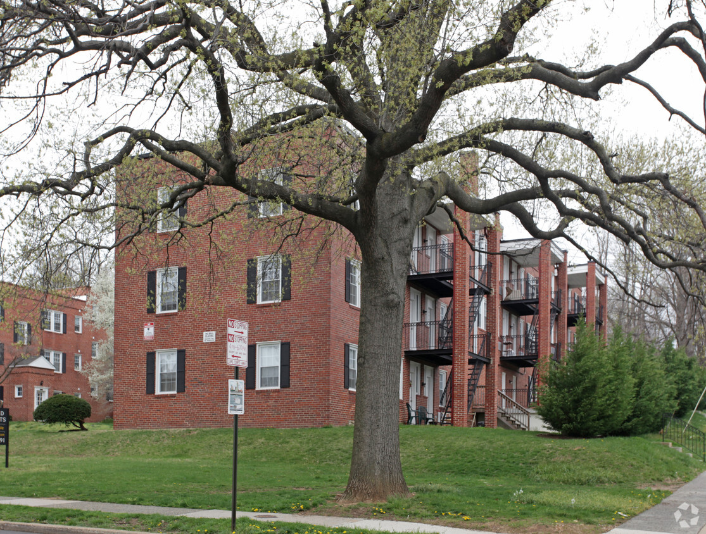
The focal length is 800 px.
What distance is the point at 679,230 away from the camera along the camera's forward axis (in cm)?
1542

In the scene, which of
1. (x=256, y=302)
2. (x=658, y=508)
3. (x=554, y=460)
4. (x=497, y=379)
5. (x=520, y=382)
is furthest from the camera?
(x=520, y=382)

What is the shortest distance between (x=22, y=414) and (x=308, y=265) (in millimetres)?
29080

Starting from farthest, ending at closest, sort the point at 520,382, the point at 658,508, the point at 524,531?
the point at 520,382 → the point at 658,508 → the point at 524,531

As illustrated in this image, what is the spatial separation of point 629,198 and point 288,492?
8.74m

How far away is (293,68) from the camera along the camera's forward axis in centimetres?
1360

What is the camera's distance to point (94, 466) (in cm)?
1931

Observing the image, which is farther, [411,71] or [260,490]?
[260,490]

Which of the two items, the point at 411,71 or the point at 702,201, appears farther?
the point at 702,201

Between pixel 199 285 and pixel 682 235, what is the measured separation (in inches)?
685

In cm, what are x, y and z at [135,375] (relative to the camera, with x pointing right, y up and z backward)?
(-795, -398, -2922)

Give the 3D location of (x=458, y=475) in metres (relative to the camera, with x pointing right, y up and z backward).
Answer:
(2.44, -4.82, -18.44)

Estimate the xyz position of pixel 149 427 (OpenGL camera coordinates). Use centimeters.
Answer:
(-727, -574, -2853)

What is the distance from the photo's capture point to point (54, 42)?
12445 mm

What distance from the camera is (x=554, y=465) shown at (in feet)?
61.1

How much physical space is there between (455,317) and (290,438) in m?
7.64

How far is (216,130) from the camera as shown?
43.3 feet

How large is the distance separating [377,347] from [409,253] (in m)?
1.90

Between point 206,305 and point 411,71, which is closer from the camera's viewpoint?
point 411,71

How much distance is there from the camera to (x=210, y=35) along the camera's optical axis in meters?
12.5

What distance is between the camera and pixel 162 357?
28.8 m

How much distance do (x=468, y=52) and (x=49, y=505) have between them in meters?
9.53

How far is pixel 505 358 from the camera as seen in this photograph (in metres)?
36.6
